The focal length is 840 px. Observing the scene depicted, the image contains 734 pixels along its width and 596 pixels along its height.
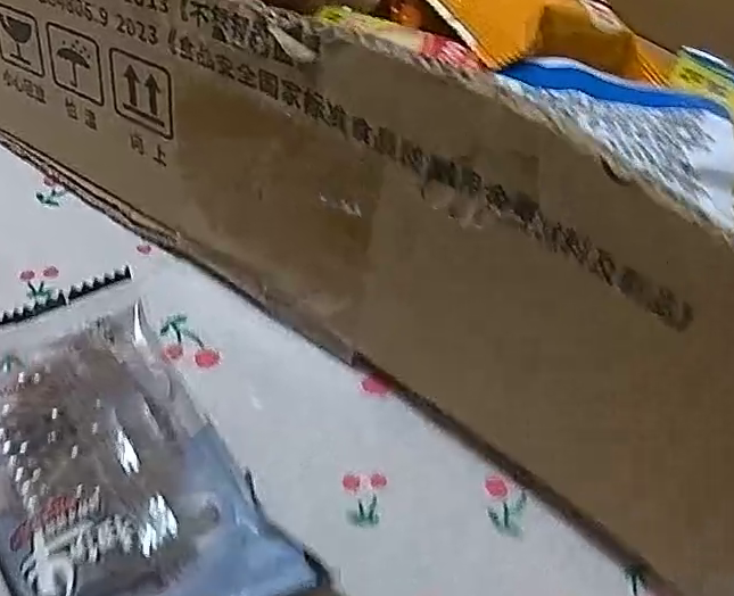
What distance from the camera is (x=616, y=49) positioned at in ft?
0.883

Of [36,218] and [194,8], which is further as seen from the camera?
[36,218]

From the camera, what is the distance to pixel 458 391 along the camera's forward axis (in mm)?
179

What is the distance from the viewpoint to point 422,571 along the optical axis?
0.164 metres

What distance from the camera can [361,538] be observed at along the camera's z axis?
167 millimetres

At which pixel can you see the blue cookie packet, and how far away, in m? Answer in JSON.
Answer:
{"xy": [105, 501], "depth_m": 0.148}

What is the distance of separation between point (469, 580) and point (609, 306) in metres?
0.063

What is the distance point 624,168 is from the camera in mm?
129

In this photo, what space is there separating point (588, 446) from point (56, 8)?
0.156 meters

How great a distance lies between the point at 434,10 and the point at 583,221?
150mm

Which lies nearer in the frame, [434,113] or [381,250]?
[434,113]

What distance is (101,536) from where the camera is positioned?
5.63 inches

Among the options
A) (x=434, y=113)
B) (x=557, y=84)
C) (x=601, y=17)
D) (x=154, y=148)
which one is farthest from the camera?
(x=601, y=17)

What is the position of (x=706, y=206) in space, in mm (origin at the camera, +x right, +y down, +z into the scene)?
(89, -27, 210)

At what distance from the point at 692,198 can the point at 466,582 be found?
0.115m

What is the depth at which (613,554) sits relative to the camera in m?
0.175

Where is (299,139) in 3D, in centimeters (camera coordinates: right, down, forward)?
(-1.3, -3.2, 16.7)

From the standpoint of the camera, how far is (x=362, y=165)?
16.2 cm
